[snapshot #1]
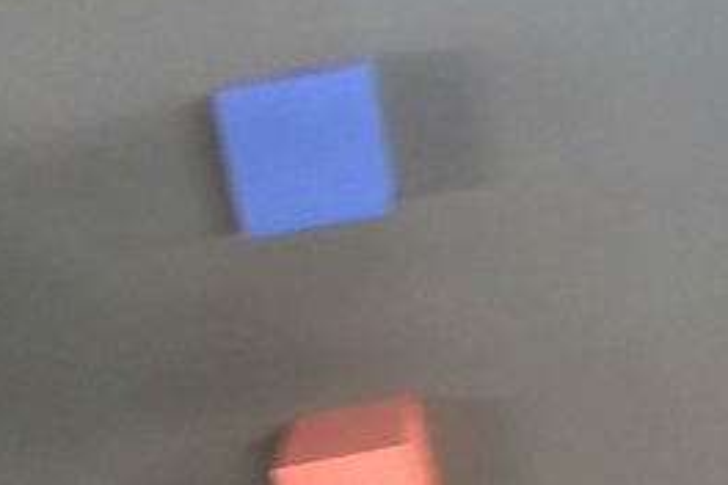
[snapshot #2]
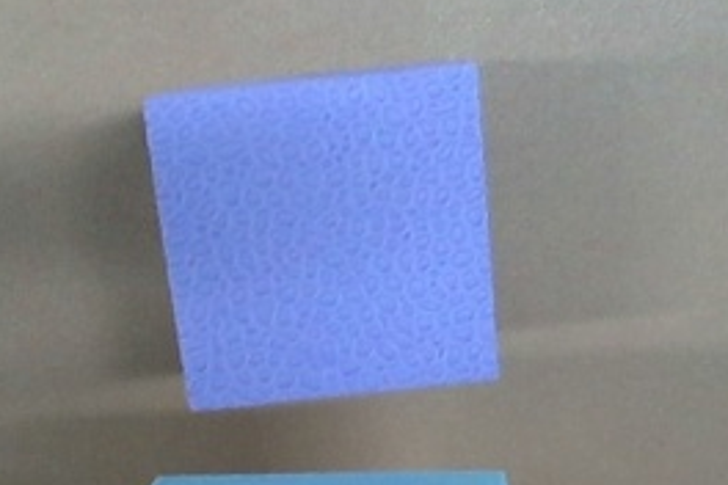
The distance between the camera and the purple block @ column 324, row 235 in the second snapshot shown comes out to 7.4 inches.
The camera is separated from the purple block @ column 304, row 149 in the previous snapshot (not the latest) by 16.8 inches.
